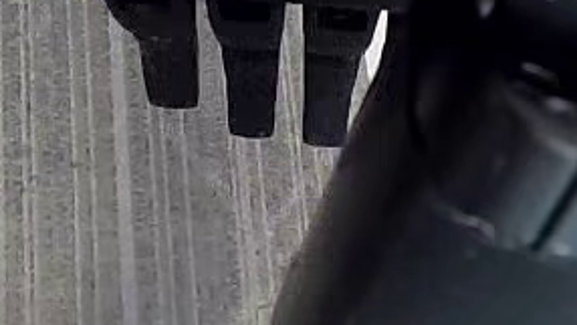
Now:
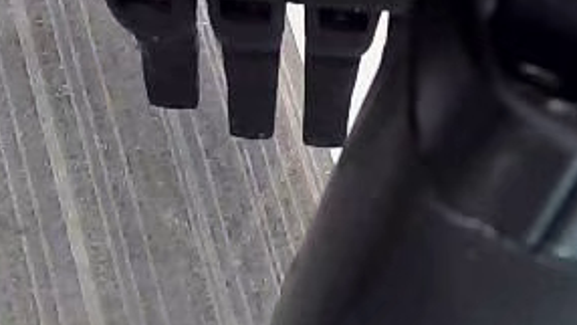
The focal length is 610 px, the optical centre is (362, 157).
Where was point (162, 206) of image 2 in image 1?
[209, 167]
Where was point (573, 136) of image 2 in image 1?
on the gripper
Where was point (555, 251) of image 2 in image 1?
on the gripper
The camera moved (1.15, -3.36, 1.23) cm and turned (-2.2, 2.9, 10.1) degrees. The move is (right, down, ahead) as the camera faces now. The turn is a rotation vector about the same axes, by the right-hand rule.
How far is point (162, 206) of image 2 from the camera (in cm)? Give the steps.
Match in image 1: (209, 167)
Lens distortion: small
With the camera's turn undone = (209, 167) rotated by (2.2, -2.9, -10.1) degrees = (178, 173)
Disparity in y = 173 - 206 = -33 px
Pixels from centre = 173 - 157 = 16 px
Depth = (focal length * move down - pixels from centre * move ahead) / disparity = (610 * (-3.36) - 16 * 1.23) / (-33) = (-2049.6 - 19.68) / (-33) = -2069.28 / (-33) = 62.7 cm
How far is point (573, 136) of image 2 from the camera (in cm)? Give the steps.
Match in image 1: it moves with the camera, so can't triangulate
Depth ~ 4.8 cm
